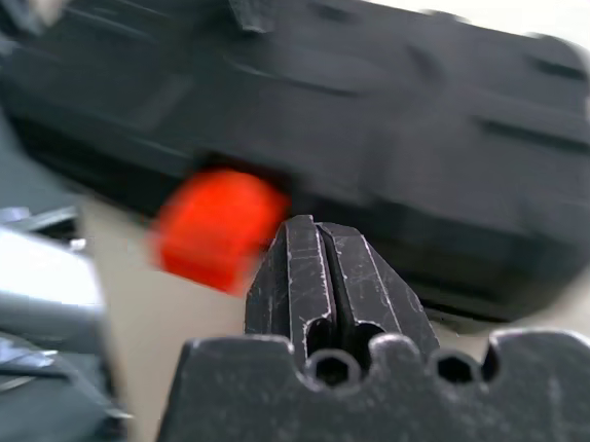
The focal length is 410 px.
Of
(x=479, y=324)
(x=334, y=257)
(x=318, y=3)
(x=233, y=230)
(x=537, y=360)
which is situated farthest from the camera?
(x=318, y=3)

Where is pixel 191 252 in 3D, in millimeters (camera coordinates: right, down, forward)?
(-34, 10, 136)

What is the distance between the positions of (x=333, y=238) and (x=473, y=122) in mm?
101

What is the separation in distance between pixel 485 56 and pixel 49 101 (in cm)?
18.3

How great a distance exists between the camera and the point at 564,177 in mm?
143

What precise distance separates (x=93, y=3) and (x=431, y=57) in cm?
15.7

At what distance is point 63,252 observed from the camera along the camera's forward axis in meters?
0.385

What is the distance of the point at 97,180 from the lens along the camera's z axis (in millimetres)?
169

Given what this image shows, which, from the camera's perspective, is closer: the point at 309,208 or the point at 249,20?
the point at 309,208

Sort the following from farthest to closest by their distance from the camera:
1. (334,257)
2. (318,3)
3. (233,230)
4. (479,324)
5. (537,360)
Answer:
(318,3) > (479,324) > (233,230) > (334,257) > (537,360)

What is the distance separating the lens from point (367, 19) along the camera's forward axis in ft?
0.631

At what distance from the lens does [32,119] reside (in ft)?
0.518

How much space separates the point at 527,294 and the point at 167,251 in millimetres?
124

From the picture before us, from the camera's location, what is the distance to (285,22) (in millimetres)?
187

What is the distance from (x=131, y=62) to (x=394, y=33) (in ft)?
0.383

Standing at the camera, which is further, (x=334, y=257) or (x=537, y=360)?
(x=334, y=257)

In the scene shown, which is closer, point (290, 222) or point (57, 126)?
point (290, 222)

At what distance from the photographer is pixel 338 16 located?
192 millimetres

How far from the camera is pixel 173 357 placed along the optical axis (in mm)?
157

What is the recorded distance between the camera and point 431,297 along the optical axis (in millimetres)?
154

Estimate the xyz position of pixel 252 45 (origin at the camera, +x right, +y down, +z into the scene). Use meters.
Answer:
(-0.018, -0.076, 0.175)

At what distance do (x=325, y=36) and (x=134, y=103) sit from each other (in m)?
0.089

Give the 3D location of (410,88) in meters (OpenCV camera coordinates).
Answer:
(0.046, -0.053, 0.164)
